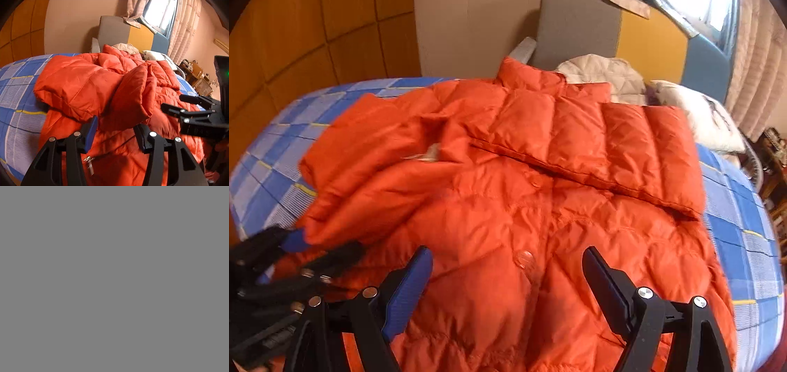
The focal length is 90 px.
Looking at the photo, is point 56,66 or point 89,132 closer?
point 89,132

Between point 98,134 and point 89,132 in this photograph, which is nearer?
point 89,132

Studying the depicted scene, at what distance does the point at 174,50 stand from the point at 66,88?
5.861 ft

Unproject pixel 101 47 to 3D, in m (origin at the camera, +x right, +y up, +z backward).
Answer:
(-0.132, 0.556, -0.897)

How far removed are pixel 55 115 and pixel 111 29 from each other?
1.057m

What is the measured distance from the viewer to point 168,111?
0.118 meters

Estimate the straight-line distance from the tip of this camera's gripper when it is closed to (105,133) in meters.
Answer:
0.027

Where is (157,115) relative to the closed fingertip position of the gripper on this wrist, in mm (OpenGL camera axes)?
(102, -8, -49)

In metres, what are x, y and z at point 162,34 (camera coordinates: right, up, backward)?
(0.894, 1.122, -1.113)

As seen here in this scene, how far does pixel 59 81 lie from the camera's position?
0.429 feet

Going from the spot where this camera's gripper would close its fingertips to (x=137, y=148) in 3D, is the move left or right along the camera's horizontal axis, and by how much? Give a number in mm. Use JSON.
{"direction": "right", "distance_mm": 37}

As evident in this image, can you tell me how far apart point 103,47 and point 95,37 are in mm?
885

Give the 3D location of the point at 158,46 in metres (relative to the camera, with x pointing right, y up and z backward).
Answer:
(0.679, 0.746, -1.044)

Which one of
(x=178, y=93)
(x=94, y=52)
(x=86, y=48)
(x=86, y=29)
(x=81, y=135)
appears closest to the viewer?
(x=81, y=135)

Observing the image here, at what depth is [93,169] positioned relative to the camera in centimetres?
8.6

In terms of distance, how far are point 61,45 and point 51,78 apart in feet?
4.455

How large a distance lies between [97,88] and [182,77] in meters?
1.281

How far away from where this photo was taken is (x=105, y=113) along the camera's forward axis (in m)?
0.136

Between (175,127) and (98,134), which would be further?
(175,127)

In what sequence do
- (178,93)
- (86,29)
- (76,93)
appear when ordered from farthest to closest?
(86,29)
(178,93)
(76,93)

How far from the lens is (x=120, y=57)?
31.4 centimetres

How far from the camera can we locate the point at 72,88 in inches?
5.11

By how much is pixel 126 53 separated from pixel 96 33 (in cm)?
101.1

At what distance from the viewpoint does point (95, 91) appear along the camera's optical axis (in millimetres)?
137

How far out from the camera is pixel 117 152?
4.32 inches

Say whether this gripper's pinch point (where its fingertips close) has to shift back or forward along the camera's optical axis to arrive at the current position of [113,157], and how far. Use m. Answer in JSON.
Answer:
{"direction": "back", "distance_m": 0.028}

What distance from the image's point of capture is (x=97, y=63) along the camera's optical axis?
27.4 centimetres
